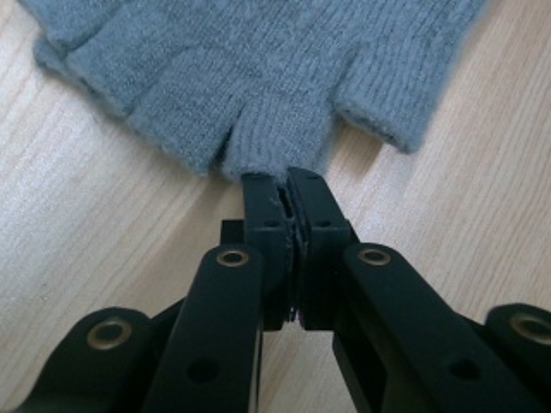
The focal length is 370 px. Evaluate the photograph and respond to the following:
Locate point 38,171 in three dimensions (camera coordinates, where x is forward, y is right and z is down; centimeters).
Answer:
(10.1, -6.7, -1.0)

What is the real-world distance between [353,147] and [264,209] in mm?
52

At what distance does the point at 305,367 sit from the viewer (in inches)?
4.30

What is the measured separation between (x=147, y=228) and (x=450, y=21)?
0.115 m

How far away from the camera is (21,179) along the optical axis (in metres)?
0.100

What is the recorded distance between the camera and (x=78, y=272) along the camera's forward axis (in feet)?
0.328

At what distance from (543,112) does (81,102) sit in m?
0.158

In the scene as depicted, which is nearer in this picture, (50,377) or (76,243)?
(50,377)

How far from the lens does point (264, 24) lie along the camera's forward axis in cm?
11.6

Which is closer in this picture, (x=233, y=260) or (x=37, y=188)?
(x=233, y=260)

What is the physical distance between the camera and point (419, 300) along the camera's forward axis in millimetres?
63

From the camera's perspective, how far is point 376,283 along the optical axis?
67mm

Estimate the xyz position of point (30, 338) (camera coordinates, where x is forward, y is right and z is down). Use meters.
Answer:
(0.095, -0.066, 0.035)

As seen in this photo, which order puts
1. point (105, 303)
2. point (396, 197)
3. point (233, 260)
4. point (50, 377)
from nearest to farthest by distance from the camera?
1. point (50, 377)
2. point (233, 260)
3. point (105, 303)
4. point (396, 197)

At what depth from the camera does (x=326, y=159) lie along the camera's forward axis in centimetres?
12.0

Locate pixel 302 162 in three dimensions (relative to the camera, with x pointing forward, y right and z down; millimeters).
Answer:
(100, 7, -12)

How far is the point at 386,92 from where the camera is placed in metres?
0.103

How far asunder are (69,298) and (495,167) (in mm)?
141

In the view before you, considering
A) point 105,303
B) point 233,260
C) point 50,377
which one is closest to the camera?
point 50,377

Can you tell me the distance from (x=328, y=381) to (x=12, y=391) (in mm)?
86

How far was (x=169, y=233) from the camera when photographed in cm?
10.6

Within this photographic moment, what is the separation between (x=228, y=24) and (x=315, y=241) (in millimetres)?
76
